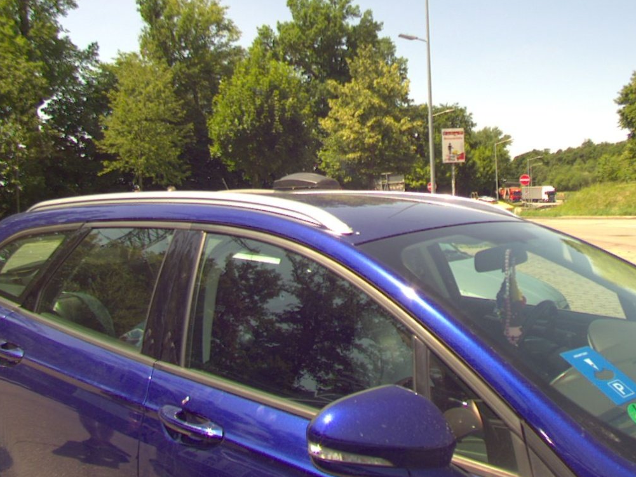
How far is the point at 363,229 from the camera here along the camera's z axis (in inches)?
101

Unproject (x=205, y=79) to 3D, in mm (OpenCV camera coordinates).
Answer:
(-9474, -13094, 52998)

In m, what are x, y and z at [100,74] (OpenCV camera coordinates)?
(-16.39, -12.06, 47.58)

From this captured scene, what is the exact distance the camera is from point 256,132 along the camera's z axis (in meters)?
34.1

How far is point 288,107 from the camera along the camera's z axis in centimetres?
3446

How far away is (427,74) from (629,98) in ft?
94.3

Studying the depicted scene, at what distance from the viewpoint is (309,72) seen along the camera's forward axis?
235 feet

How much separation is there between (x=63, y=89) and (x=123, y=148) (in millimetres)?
9673

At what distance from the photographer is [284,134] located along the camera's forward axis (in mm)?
35497

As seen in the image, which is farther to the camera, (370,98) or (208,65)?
(208,65)

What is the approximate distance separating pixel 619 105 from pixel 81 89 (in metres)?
39.8

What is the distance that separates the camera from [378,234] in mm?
2579

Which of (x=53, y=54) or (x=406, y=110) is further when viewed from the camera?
(x=53, y=54)

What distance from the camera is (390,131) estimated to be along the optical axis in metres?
23.7

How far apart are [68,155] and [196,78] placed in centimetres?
1146

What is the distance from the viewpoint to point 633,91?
156 feet

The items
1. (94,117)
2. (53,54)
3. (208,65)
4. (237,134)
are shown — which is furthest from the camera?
(208,65)

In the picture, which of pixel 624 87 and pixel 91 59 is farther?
pixel 624 87

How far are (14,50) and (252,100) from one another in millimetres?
12044

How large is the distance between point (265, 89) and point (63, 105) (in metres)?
13.2

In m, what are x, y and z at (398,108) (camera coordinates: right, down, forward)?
(3.11, -4.88, 24.02)

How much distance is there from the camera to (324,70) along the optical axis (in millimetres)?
70367

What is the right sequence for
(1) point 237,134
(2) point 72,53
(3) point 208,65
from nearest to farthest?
(1) point 237,134, (2) point 72,53, (3) point 208,65
